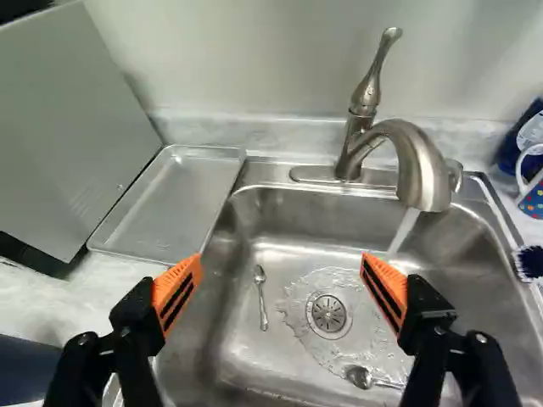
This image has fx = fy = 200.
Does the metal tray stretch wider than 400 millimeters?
no
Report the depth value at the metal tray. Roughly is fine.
433 millimeters
